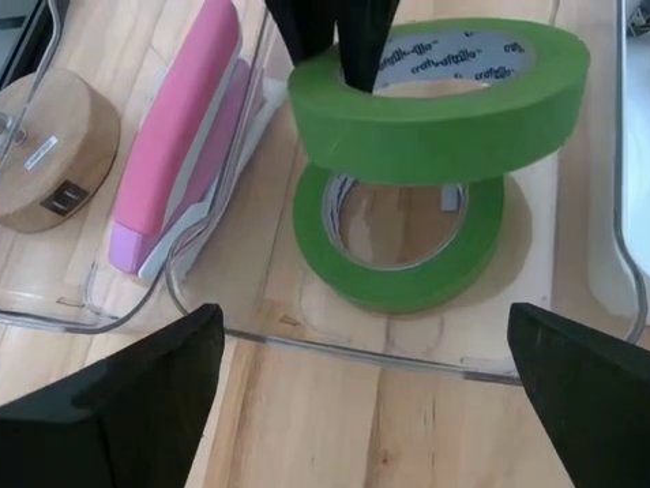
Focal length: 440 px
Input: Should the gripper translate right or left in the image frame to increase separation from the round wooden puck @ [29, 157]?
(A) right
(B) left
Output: A
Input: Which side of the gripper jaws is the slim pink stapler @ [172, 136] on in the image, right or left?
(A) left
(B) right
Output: A
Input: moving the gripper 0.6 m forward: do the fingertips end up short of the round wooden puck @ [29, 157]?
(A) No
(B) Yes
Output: A
